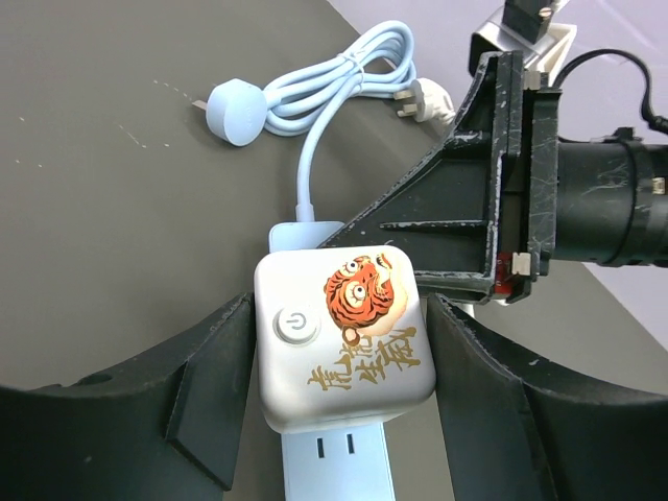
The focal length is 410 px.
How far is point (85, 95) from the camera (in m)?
0.23
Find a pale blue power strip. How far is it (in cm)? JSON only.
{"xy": [341, 463], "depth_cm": 17.3}
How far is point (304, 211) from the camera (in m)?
0.24
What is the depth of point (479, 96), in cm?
17.8
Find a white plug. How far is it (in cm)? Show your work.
Position in the image: (430, 101)
Edges: (393, 96), (452, 104)
Apparent size = √((452 − 393)² + (104 − 96)²) = 60 px
True size ≈ 5.4 cm
Distance = focal length × true size / apparent size = 410 × 5.4 / 60 = 36.9 cm
